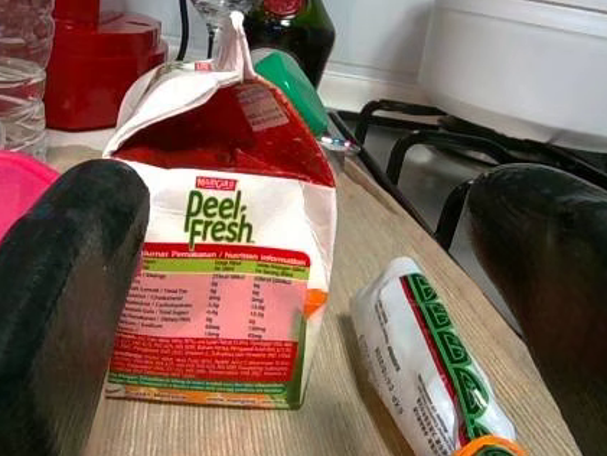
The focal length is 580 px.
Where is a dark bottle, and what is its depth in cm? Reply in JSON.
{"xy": [290, 20], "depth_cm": 48.6}
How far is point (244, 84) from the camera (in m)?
0.147
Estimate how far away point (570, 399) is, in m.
0.077
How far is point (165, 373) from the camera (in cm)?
15.4
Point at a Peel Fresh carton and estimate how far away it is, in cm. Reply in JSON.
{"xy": [224, 312], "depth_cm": 15.3}
